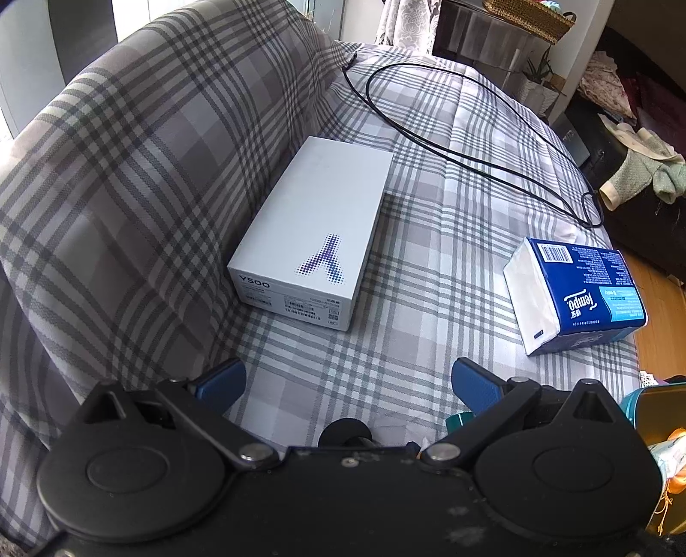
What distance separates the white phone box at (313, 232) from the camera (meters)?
0.237 meters
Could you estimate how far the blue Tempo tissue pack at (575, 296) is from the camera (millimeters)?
230 millimeters
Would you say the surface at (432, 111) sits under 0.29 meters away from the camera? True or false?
False
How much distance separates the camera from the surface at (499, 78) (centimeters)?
70.9 centimeters
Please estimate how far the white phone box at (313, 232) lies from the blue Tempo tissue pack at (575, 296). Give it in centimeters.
22.9 centimeters
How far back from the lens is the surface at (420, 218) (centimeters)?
33.3 centimeters
